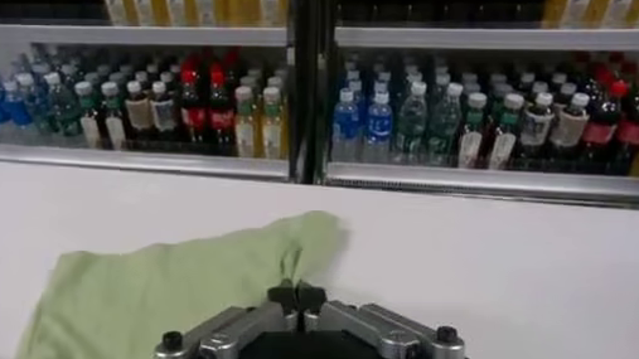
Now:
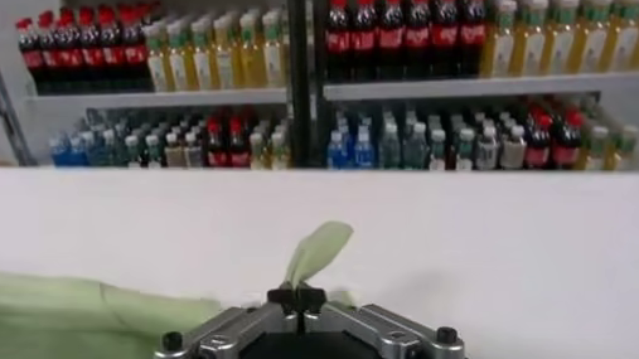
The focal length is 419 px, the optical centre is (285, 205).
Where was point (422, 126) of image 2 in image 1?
[458, 87]
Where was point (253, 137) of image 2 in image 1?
[240, 92]
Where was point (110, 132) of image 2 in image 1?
[55, 76]
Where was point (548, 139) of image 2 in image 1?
[618, 112]
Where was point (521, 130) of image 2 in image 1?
[585, 99]
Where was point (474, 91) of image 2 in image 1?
[530, 44]
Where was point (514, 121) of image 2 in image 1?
[574, 86]
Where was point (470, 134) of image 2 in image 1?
[518, 100]
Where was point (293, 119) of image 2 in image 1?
[293, 68]
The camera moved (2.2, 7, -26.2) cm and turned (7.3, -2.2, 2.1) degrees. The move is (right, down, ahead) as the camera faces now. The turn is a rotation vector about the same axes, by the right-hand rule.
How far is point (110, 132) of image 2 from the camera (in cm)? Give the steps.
Match in image 1: (55, 76)
Lens distortion: small
Corrected for the turn = (55, 76) rotated by (-7.3, 2.2, -2.1) degrees = (78, 142)
Disparity in x = 78 - 110 = -32 px
Pixels from centre = 78 - 285 = -207 px
Depth = (focal length * move right - pixels from centre * move ahead) / disparity = (419 * 2.2 - (-207) * (-26.2)) / (-32) = (921.8 - 5423.4) / (-32) = -4501.6 / (-32) = 140.7 cm
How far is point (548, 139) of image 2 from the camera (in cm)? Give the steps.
Match in image 1: (618, 112)
Lens distortion: small
Corrected for the turn = (618, 112) rotated by (-7.3, 2.2, -2.1) degrees = (635, 152)
Disparity in x = 635 - 548 = 87 px
Pixels from centre = 635 - 285 = 350 px
Depth = (focal length * move right - pixels from centre * move ahead) / disparity = (419 * 2.2 - 350 * (-26.2)) / 87 = (921.8 - (-9170)) / 87 = 10091.8 / 87 = 116.0 cm
